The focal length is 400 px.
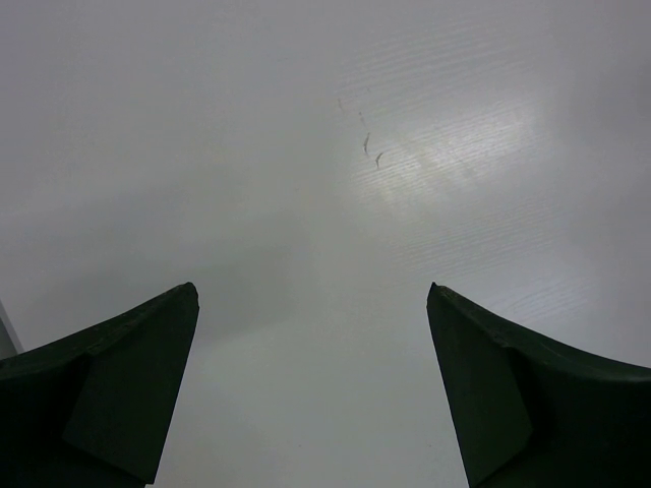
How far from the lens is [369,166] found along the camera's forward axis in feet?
1.141

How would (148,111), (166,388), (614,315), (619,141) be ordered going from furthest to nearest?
(614,315)
(619,141)
(148,111)
(166,388)

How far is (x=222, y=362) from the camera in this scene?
364mm

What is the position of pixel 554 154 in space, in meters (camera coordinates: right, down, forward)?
(0.203, -0.082, 0.356)

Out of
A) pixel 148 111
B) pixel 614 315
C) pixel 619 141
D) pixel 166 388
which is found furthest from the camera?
pixel 614 315

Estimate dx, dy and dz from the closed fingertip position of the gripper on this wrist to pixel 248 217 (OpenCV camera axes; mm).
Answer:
(-64, -42, 198)

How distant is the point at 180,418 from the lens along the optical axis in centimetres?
36.9

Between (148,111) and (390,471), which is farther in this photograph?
(390,471)

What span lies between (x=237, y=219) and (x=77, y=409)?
275 millimetres

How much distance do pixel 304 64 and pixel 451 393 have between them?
0.963 feet

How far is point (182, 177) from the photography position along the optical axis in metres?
0.339

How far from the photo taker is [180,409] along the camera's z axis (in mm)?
368

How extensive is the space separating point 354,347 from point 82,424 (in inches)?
11.97

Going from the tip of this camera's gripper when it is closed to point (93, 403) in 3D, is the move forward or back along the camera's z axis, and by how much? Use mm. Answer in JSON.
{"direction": "back", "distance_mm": 65}

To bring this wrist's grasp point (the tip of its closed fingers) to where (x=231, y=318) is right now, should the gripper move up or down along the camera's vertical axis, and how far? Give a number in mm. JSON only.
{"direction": "down", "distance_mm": 48}

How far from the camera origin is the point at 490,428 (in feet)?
0.305

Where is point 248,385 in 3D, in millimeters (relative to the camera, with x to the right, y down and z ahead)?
(-75, 131, 369)

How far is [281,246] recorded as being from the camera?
13.88 inches

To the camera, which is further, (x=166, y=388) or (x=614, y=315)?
(x=614, y=315)

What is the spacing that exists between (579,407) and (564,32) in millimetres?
388

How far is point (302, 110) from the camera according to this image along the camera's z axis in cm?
33.8

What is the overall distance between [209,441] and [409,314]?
0.224 meters

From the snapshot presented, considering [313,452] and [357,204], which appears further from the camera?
[313,452]

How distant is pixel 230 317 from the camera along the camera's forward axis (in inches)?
14.12

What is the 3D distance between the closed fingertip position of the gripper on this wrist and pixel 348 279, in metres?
0.213

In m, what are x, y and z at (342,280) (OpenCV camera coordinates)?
(0.012, 0.032, 0.360)

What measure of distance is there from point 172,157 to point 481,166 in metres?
0.269
